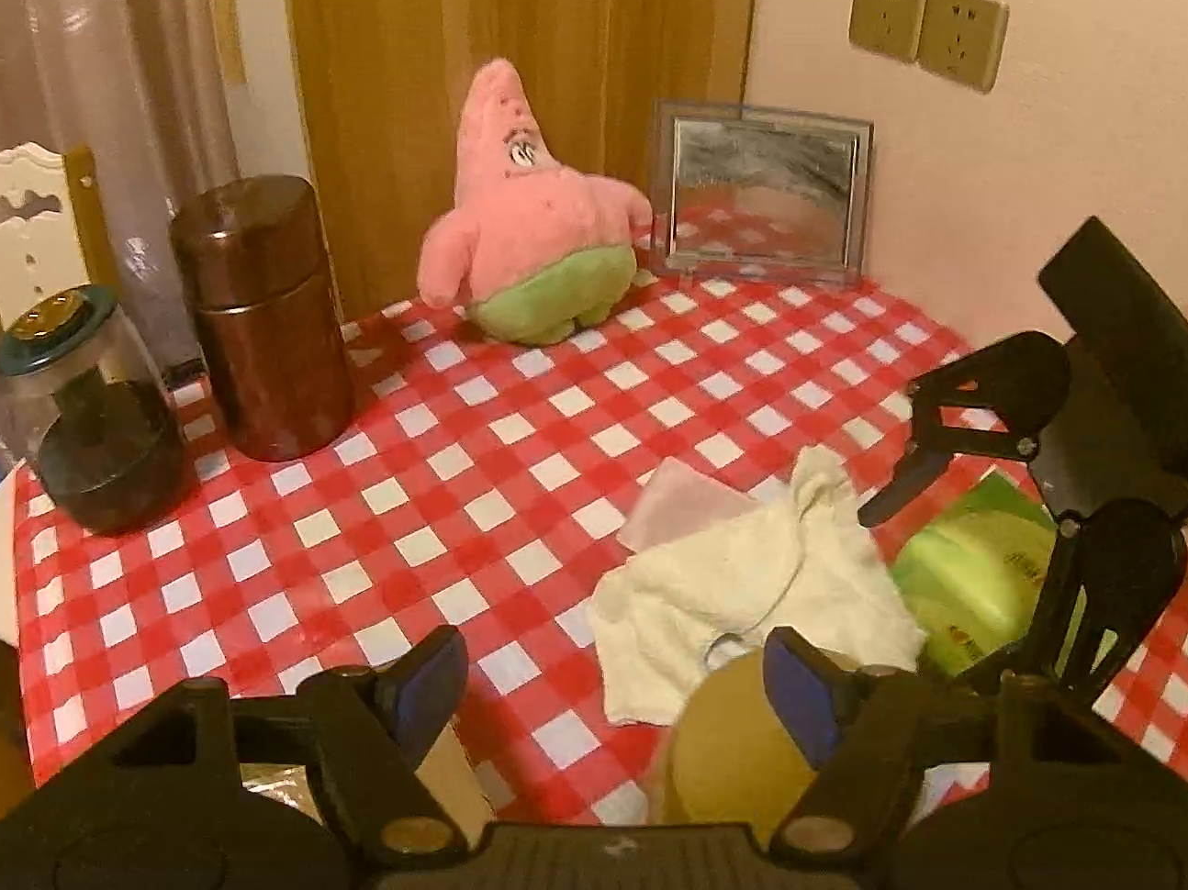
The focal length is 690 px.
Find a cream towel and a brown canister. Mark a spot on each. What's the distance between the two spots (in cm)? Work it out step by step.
Cream towel: pixel (797, 560), depth ≈ 37.2 cm
Brown canister: pixel (246, 241), depth ≈ 37.1 cm
Gap in the image plane ≈ 38.8 cm
Depth gap = 37.2 - 37.1 = 0.1 cm
Distance = sqrt(gap in the image plane^2 + depth gap^2) = sqrt(38.8^2 + 0.1^2) = 38.8 cm
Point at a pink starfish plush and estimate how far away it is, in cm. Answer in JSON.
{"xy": [532, 245], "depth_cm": 51.0}
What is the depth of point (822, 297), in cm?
65.5
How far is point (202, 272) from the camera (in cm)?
37.3
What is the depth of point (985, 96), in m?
0.49
